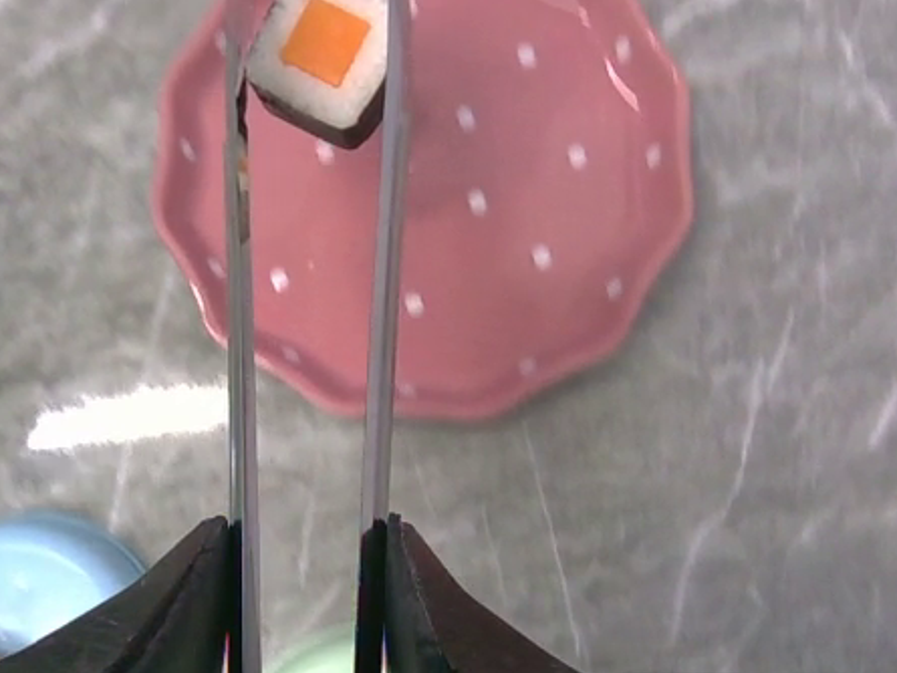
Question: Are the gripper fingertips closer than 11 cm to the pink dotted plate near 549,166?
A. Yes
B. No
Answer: B

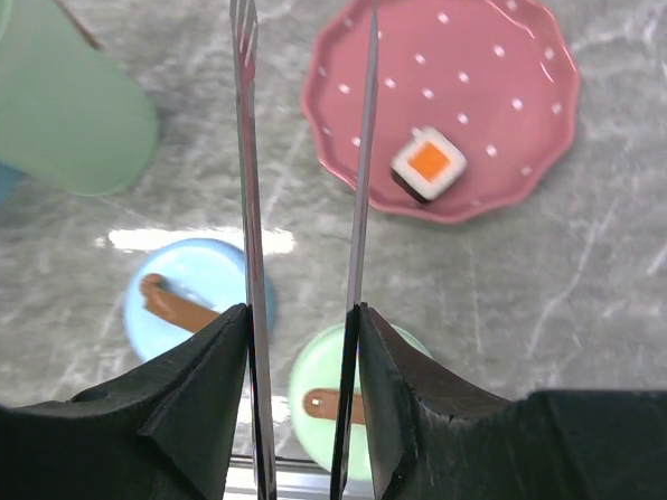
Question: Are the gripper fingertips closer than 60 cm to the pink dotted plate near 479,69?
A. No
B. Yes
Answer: B

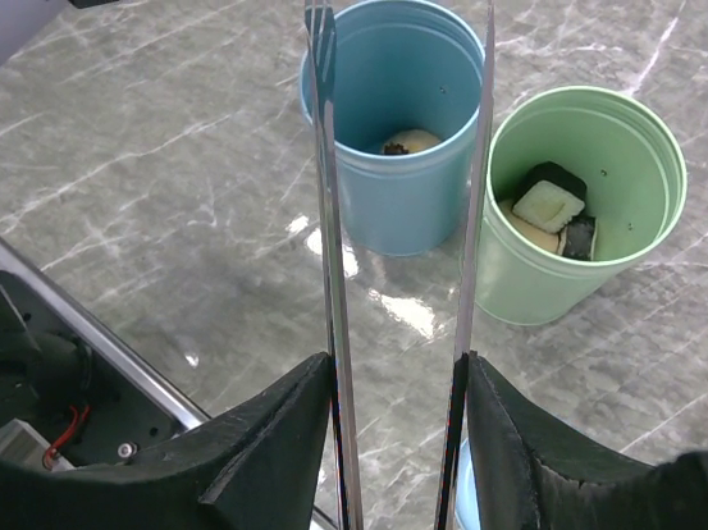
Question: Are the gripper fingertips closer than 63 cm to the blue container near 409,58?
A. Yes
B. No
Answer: A

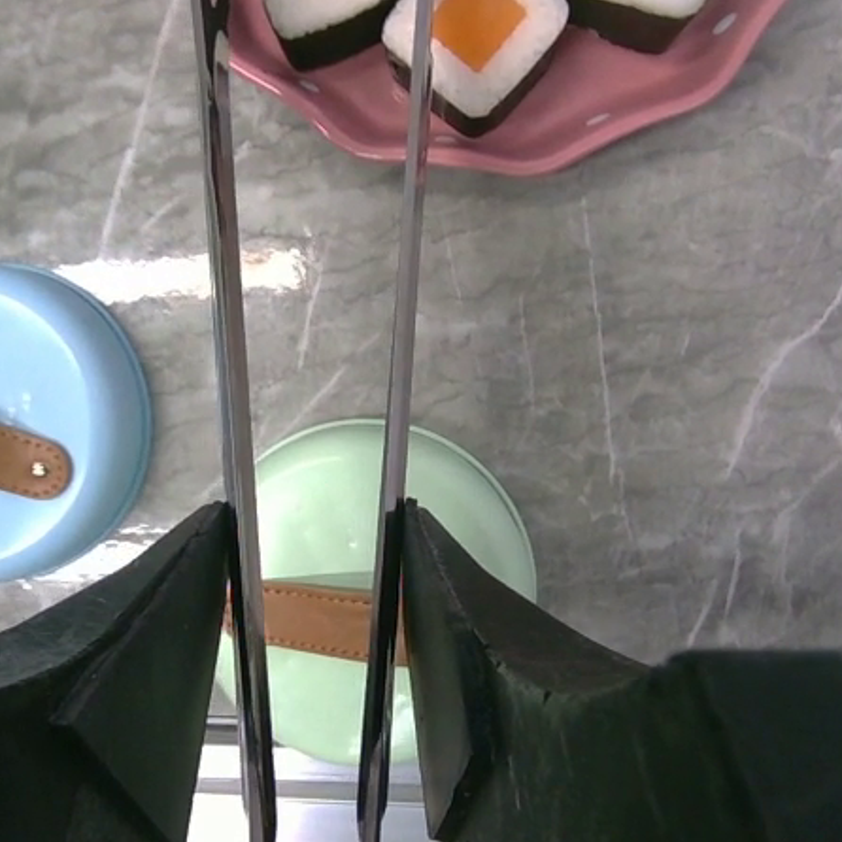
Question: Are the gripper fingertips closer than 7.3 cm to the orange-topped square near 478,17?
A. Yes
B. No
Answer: B

